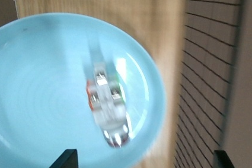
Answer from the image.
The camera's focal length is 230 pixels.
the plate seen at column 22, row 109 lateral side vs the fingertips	left
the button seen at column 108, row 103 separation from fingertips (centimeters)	7
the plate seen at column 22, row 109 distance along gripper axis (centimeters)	5
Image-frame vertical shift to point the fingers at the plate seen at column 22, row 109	up
